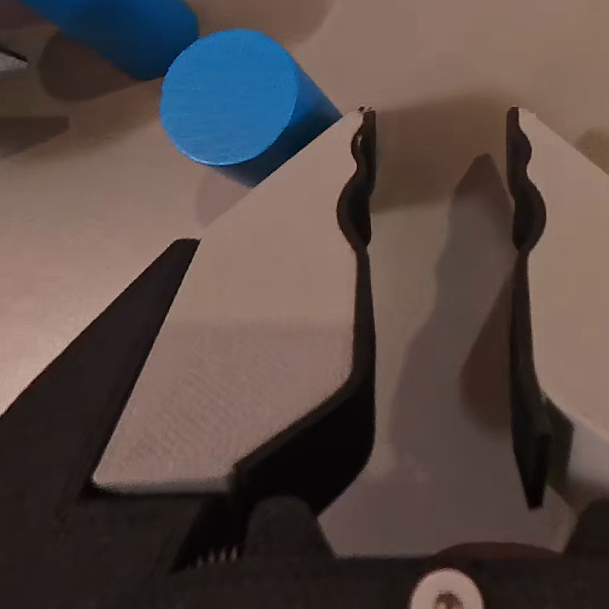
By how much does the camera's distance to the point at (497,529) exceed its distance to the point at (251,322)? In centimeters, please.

7.6

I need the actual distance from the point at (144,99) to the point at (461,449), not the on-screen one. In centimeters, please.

14.1

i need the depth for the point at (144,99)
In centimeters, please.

20.6

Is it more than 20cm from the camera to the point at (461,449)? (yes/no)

no

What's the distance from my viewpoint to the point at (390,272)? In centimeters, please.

17.5

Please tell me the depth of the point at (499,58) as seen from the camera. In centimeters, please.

16.7

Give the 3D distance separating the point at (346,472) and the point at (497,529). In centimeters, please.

9.6

